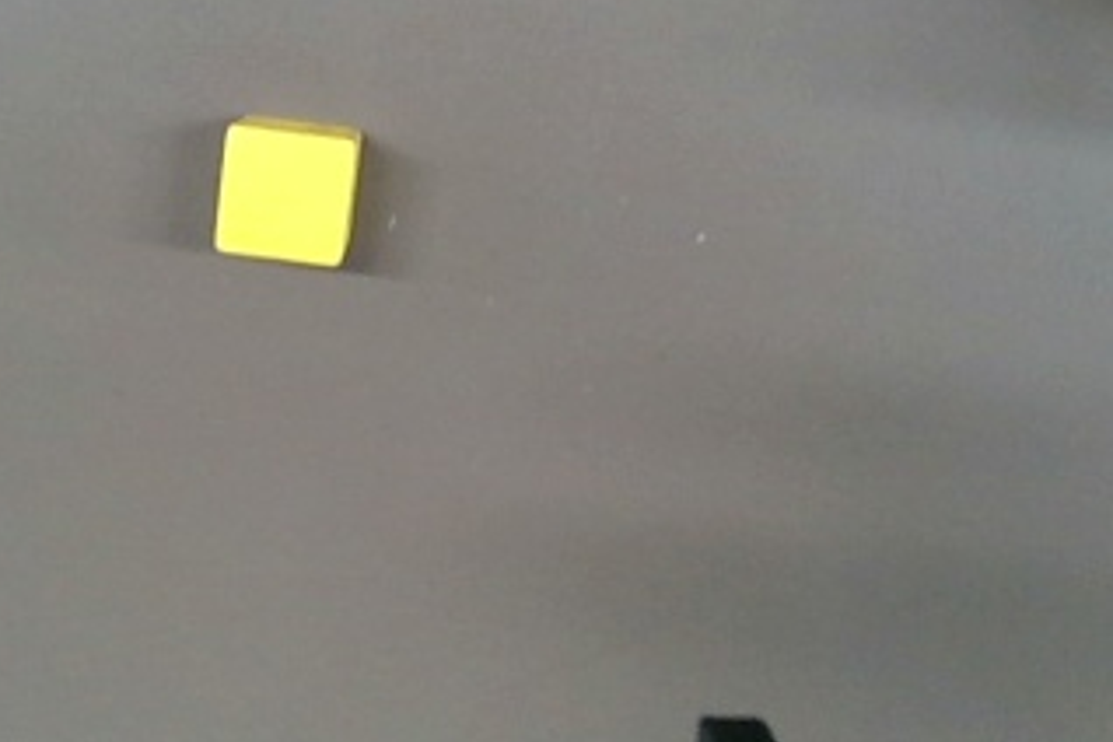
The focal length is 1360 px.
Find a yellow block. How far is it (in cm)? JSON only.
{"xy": [288, 173], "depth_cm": 52.5}
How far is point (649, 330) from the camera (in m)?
0.575
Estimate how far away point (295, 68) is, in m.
0.557
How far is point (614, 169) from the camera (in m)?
0.563
